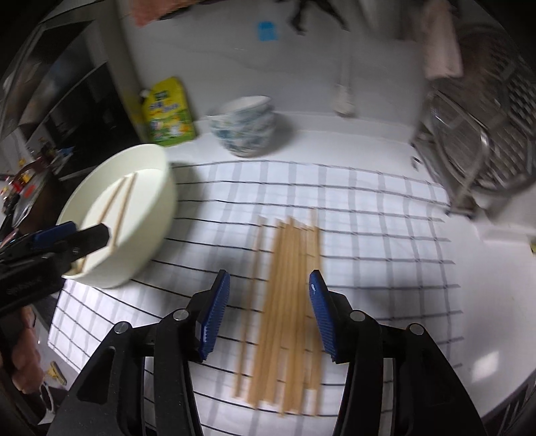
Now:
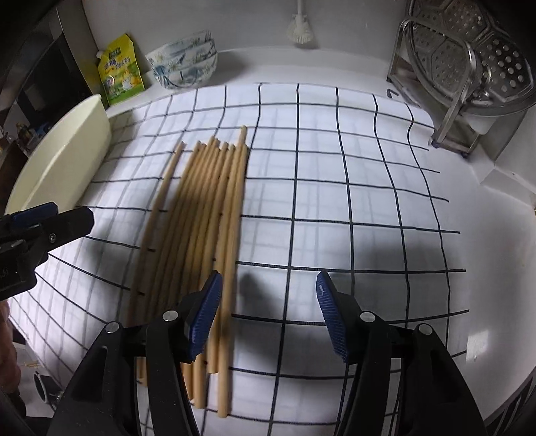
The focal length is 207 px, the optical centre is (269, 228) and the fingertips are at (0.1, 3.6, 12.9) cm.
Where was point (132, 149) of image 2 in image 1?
[207, 212]
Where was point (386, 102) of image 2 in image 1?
[416, 187]
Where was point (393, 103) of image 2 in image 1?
[420, 185]
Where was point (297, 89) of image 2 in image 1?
[350, 174]
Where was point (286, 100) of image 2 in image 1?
[341, 184]
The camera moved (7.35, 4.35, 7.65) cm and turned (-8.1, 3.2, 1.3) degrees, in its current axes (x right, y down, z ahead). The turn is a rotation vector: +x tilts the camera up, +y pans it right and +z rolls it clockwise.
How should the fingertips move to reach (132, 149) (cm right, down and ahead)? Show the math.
Match in image 1: (207, 212)
Lens distortion: too large to triangulate
Depth by eye ≈ 22.4 cm
Right of the camera ≈ -18.9 cm
Down from the camera ≈ -11.0 cm
From the fingertips = (right, down, depth) - fingertips = (-18.9, -11.0, 22.4) - (0.1, 3.6, 12.9) = (-19.0, -14.6, 9.5) cm
Would the fingertips close on that exact spot? no
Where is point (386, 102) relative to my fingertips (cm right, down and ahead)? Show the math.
Match in image 1: (416, 187)
Lens distortion: too large to triangulate
Depth by eye ≈ 18.3 cm
Right of the camera ≈ 14.0 cm
Down from the camera ≈ -15.1 cm
From the fingertips = (right, down, depth) - fingertips = (14.0, -15.1, 18.3) - (0.1, 3.6, 12.9) = (13.9, -18.7, 5.4) cm
Would the fingertips close on that exact spot? no
